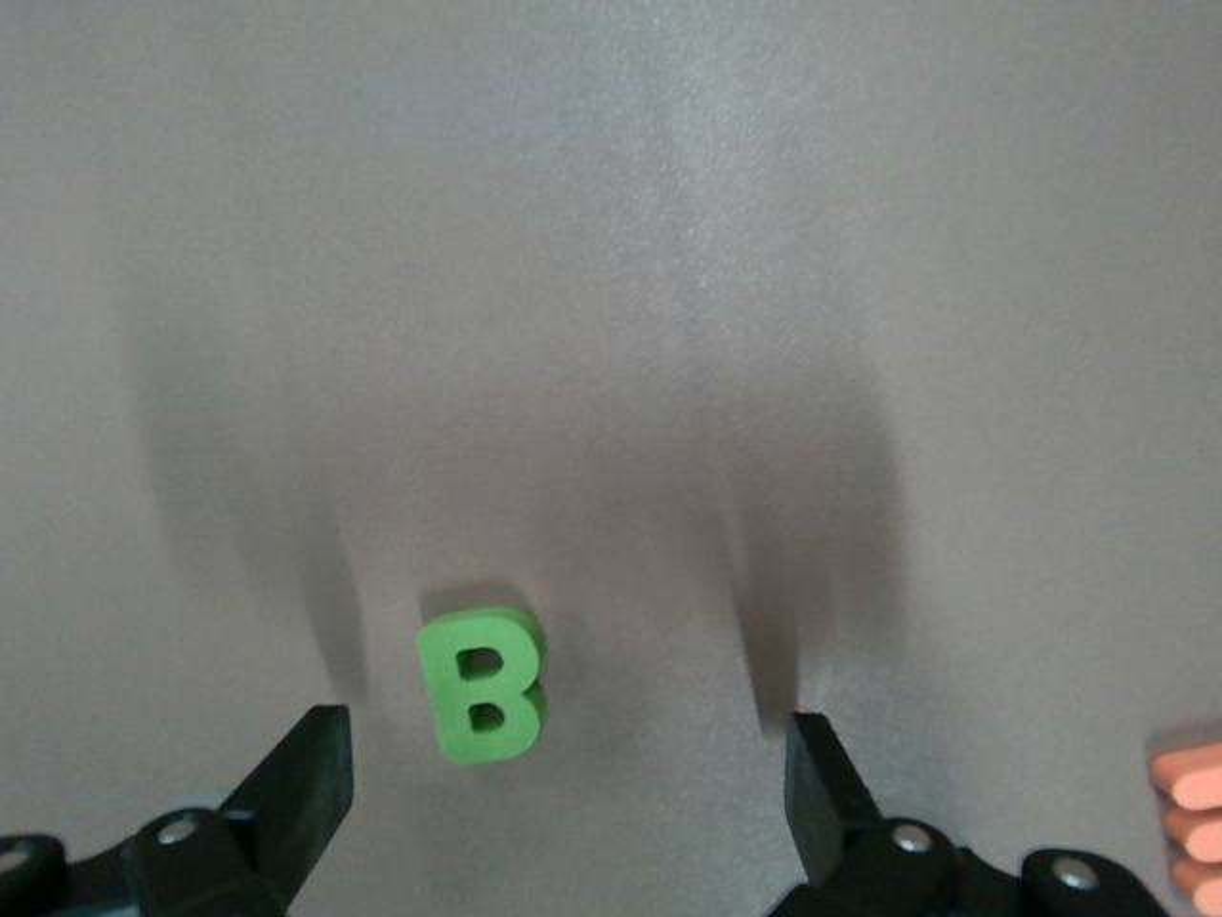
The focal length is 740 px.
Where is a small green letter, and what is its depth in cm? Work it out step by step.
Position in the image: (482, 654)
Edges: (476, 610), (497, 758)
Size in the image = sqrt((497 - 476)^2 + (758 - 610)^2) = 149 px
Actual size ≈ 3.2 cm
Depth = focal length * actual size / size in the image = 740 * 3.2 / 149 = 15.9 cm
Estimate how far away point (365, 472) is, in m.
0.156
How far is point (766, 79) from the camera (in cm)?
14.0
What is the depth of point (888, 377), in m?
0.146
